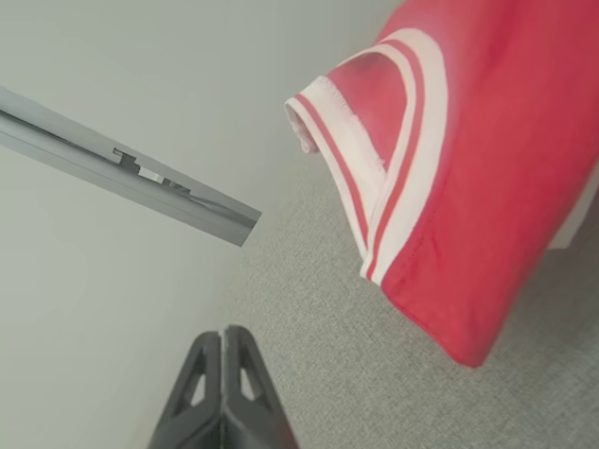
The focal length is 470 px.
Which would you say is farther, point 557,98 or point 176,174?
point 176,174

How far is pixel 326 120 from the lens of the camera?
25.8cm

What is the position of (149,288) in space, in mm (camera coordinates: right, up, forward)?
(-259, -109, 776)

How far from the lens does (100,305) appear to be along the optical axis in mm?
765

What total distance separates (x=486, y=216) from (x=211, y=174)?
606 millimetres

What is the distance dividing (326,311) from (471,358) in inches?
5.09

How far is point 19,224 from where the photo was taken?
2.248 feet

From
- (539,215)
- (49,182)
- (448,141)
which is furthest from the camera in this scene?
(49,182)

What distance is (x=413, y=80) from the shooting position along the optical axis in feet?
0.724

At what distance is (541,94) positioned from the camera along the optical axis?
17.0 centimetres

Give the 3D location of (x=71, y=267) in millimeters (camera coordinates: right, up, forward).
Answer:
(-379, -68, 730)

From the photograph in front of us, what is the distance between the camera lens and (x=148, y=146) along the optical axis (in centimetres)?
69.6

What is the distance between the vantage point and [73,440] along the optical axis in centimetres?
85.5

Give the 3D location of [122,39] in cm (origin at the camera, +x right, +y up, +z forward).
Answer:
(-23.7, 24.7, 63.7)

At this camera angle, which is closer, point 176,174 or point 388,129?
point 388,129

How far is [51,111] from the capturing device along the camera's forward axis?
645 mm

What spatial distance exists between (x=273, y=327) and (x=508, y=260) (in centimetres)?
19.0

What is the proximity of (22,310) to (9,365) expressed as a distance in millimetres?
127

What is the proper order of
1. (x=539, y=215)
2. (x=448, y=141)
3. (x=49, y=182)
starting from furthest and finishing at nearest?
(x=49, y=182) → (x=448, y=141) → (x=539, y=215)

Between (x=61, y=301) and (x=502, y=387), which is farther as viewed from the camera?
(x=61, y=301)

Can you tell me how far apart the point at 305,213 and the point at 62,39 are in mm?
471

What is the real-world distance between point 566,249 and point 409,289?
5.8 cm

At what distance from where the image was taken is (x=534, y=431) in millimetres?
162
